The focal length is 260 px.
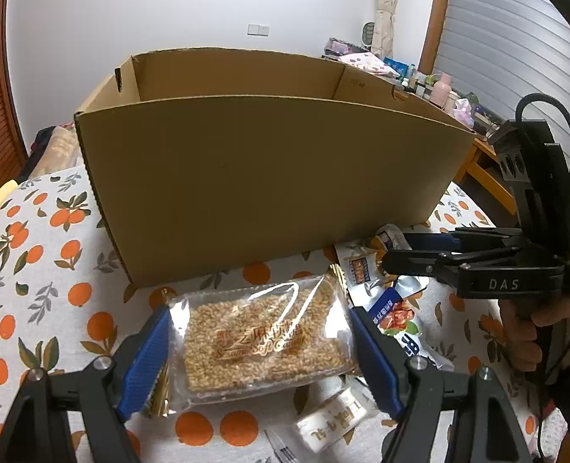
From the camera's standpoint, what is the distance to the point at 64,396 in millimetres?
45

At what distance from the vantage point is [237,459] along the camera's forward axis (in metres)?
0.094

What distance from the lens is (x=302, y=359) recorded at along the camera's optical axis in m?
0.101

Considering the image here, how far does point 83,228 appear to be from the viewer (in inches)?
7.11

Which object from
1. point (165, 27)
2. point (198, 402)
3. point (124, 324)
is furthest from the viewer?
point (165, 27)

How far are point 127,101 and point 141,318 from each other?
0.181m

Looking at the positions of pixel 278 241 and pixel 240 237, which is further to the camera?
pixel 278 241

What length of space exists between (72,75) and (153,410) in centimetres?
214.1

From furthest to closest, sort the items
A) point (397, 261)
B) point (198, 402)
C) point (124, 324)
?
point (397, 261)
point (124, 324)
point (198, 402)

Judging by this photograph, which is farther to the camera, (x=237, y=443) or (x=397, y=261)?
(x=397, y=261)

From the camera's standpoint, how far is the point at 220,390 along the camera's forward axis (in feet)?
0.291

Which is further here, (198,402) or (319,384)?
(319,384)

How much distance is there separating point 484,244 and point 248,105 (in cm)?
21.6

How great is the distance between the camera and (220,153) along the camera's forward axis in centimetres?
11.1

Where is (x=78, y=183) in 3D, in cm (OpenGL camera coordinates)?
(-23.1, 5.8, -22.2)

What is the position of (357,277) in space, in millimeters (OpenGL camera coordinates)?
(57, -35, -195)

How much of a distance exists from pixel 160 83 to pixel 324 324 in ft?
1.019

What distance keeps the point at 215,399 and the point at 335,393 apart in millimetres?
79

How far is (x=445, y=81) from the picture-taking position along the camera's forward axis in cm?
124.7

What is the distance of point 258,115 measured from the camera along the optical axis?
104 mm

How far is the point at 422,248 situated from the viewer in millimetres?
217

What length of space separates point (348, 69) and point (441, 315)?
346mm

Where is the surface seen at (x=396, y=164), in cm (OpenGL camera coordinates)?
(8.1, 4.8, -17.1)
